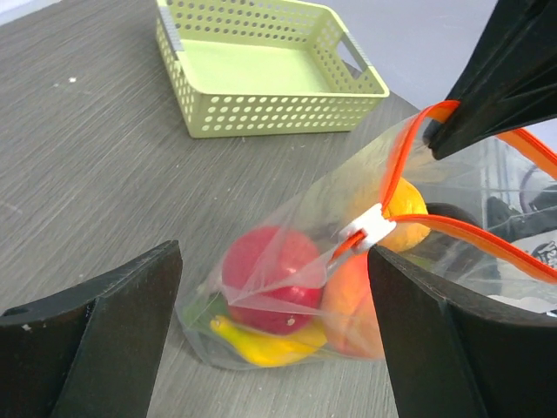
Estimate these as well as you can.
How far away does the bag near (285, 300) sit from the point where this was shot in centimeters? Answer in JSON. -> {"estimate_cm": 22}
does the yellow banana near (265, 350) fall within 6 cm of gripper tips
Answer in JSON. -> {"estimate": false}
